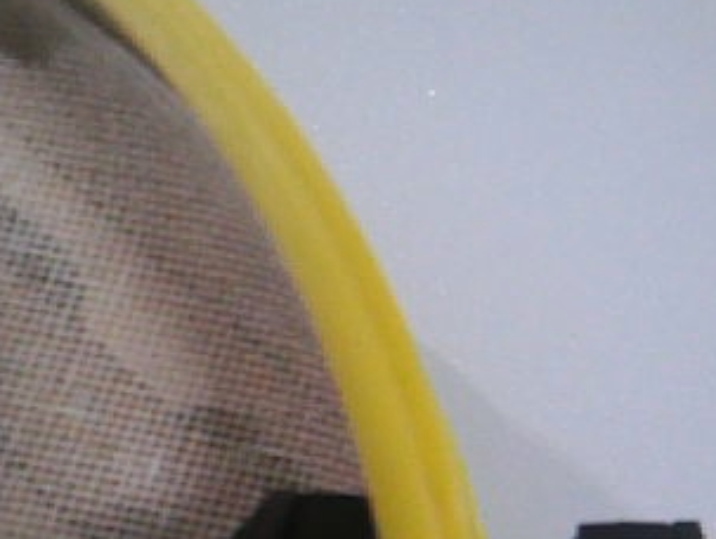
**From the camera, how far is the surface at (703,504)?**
It's roughly 228 millimetres from the lens.

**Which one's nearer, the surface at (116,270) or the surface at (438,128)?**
The surface at (116,270), it seems.

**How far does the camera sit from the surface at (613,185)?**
The depth is 247 millimetres.

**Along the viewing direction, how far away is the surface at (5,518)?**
That's 163 millimetres.

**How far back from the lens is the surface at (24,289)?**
Looks like 167 millimetres.

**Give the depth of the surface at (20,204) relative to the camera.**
Close to 169 millimetres.

